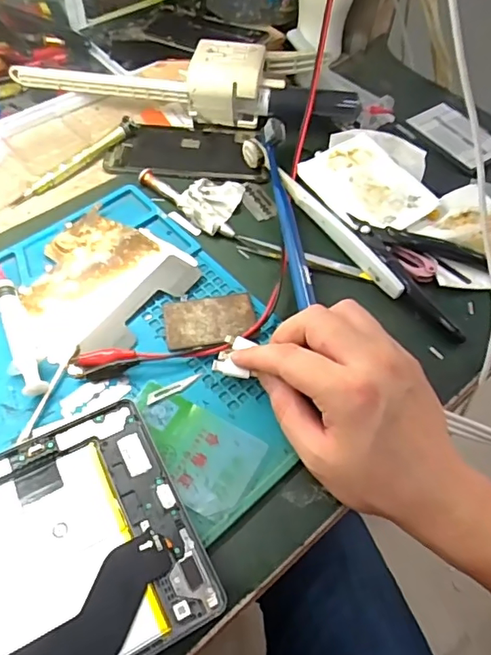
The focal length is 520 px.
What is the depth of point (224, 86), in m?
0.435
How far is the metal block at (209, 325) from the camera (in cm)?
35.1
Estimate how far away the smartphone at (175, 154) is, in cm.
44.7
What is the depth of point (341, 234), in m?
0.388
